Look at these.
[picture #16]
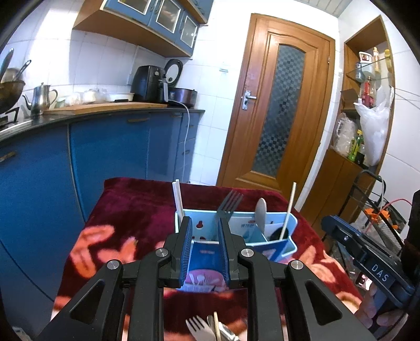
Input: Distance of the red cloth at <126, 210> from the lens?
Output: 33.4 cm.
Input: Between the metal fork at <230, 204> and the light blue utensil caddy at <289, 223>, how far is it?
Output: 11.6 cm.
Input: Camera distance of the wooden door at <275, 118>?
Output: 126.6 cm.
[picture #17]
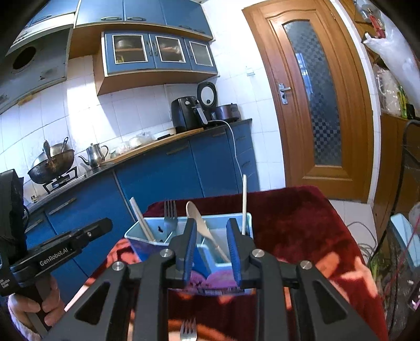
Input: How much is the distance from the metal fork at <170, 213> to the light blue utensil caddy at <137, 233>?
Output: 7.6 cm.
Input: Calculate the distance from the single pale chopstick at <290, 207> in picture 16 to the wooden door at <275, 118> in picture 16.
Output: 126.7 cm.
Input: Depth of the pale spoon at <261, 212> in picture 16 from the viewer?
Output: 21.1 cm.
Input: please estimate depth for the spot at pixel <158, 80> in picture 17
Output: 110.4 cm.
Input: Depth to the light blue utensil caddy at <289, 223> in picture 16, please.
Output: 24.7 cm.
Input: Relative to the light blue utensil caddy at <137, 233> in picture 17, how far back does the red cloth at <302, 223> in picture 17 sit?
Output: 5.3 cm.
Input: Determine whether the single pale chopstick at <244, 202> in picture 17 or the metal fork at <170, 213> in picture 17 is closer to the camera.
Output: The single pale chopstick.
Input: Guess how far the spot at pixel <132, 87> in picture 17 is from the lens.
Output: 102.1 cm.
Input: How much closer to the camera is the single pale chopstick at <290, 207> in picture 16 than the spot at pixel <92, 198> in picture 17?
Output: 30.0 cm.
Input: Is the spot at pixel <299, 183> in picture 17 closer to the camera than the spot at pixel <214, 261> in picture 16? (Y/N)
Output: N.
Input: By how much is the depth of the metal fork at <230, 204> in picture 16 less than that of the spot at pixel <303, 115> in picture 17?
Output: 83.3 cm.
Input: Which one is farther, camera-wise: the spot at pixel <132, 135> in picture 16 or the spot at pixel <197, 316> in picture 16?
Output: The spot at pixel <132, 135> in picture 16.
